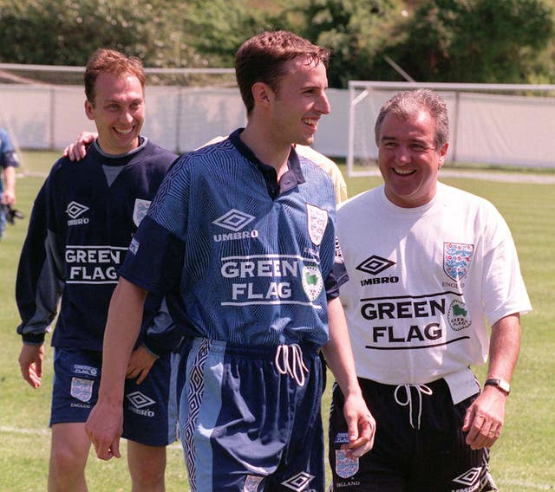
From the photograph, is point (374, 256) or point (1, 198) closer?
point (374, 256)

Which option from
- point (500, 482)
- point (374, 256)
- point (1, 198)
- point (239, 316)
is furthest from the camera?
point (1, 198)

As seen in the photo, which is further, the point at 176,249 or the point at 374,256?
the point at 374,256

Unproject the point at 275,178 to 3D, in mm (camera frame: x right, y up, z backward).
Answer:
(-7, 218, -3461)

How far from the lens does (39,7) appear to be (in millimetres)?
45062

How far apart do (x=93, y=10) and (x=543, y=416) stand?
40662mm

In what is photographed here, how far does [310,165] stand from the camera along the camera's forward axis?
3674mm

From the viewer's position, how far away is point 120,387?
329 centimetres

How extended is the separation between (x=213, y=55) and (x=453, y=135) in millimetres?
15756

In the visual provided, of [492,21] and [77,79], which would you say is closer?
[77,79]

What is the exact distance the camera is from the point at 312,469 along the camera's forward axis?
3.55 m

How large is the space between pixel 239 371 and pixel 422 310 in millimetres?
928

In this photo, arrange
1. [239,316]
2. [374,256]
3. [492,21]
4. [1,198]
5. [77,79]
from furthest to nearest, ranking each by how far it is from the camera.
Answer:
[492,21] → [77,79] → [1,198] → [374,256] → [239,316]

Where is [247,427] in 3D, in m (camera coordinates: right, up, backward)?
(-0.09, -0.57, -3.38)

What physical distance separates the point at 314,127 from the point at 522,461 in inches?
134

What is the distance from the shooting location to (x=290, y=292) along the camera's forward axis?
3.43 metres

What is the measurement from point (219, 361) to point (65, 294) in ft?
5.27

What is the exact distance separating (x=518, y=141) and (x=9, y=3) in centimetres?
2370

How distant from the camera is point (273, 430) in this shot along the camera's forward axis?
11.1 feet

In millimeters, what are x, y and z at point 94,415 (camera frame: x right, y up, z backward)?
(-565, -525, -3311)

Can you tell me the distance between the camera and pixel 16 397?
7367mm

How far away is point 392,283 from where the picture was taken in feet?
13.2

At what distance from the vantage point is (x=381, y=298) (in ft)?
13.3
